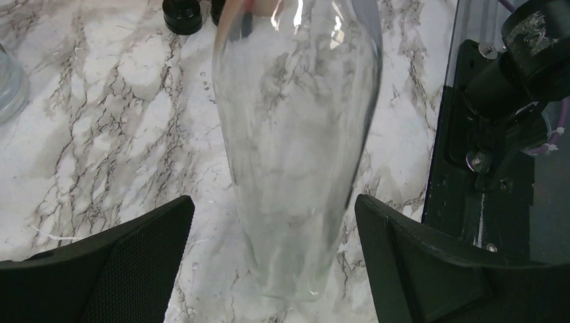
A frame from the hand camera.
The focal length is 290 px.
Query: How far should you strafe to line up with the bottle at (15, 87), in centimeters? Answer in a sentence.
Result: Relative to the jaws, the side-to-side position of the bottle at (15, 87) is 23.7 cm left.
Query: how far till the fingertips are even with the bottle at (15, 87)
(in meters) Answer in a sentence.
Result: The forward distance from the fingertips along the approach axis to the bottle at (15, 87) is 0.141 m.
